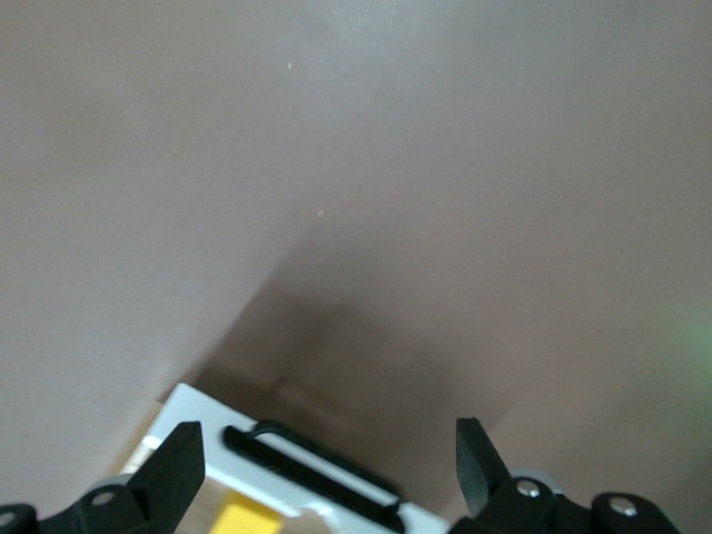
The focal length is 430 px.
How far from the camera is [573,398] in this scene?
56.4 centimetres

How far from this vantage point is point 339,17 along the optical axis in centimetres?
42.2

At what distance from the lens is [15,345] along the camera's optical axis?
50.2 centimetres

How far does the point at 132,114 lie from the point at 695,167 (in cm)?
61.5

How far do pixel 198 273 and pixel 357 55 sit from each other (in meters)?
0.292

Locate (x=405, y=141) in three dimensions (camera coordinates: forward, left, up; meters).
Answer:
(0.460, -0.050, 0.136)

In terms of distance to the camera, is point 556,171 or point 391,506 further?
point 556,171

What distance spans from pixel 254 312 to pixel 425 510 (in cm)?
37.6

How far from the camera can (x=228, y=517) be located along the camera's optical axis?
372mm

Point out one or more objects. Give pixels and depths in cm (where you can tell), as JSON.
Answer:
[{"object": "yellow block", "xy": [247, 521]}, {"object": "black handle", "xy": [316, 473], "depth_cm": 39.2}]

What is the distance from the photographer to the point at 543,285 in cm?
51.5

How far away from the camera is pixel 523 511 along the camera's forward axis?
0.095 metres

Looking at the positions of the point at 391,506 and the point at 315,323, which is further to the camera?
the point at 315,323

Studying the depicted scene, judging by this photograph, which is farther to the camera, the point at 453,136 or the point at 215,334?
the point at 215,334

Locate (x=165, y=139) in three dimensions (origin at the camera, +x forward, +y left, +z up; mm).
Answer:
(447, 202, 135)

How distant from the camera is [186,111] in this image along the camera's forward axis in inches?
17.34

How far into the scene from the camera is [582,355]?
1.790 ft

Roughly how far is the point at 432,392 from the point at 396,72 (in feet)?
1.246
